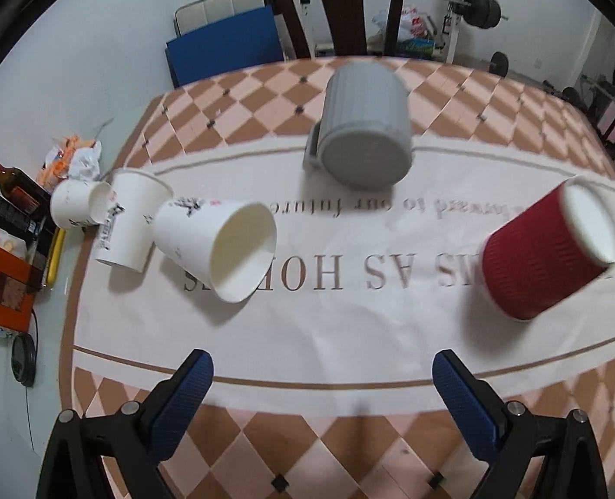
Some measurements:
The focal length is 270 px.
**Question:** how far away is the spot at pixel [191, 175] from the camera in this shot
[mm]
**Answer:** 272 mm.

**Question:** Between the spot at pixel [544, 237] and the spot at pixel [414, 308], what's closest to the camera?
**Answer:** The spot at pixel [544, 237].

**Question:** Does the spot at pixel [420, 380] lie farther from the camera than the spot at pixel [362, 254]? Return a boolean.
**Answer:** False

**Question:** Check whether the distance from the camera to the spot at pixel [496, 373] exceeds 90 mm. Return a boolean.
**Answer:** True

**Question:** What's the distance from my viewpoint to the spot at pixel [186, 337]? [mm]
**Answer:** 196 mm.

**Question:** Not the pixel distance, the real one: how far is the spot at pixel [414, 308] from the spot at pixel [420, 380]? [mm]
**Answer:** 54 mm.

